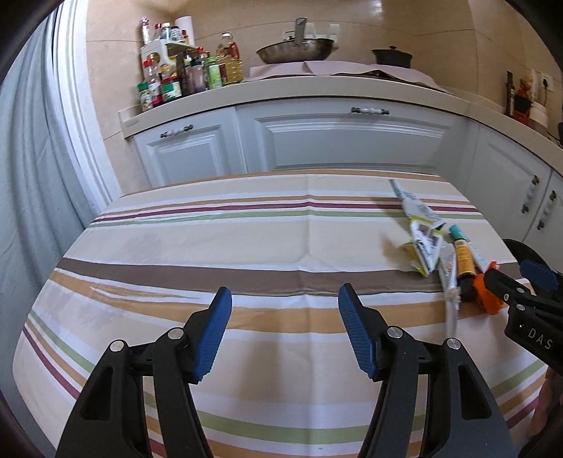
larger camera distance point 302,215 or point 291,278:
point 302,215
larger camera distance point 207,304 or point 195,113:
point 195,113
larger camera distance point 174,150 or point 190,293:
point 174,150
point 305,69 z distance from camera:
53.9cm
point 174,150–point 291,278 distance:
63.0cm
